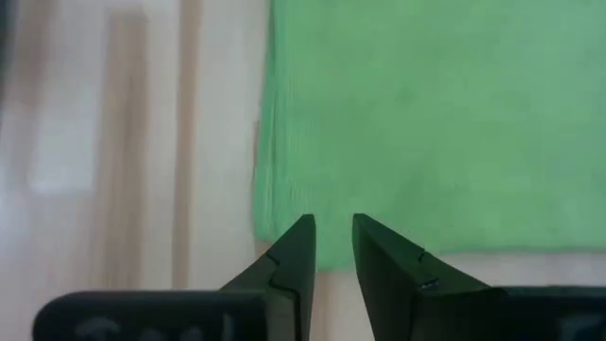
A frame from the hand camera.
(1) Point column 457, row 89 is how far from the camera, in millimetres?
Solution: In this image, the depth of point column 457, row 89 is roughly 183 millimetres.
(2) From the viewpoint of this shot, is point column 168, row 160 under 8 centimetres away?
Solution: No
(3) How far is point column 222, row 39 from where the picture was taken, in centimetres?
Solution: Seen from the camera, point column 222, row 39 lies at a depth of 17.8 centimetres.
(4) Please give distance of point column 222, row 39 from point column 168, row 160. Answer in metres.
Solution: A string stretched from point column 222, row 39 to point column 168, row 160 would measure 0.076 metres.
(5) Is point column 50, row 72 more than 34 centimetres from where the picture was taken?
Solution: No
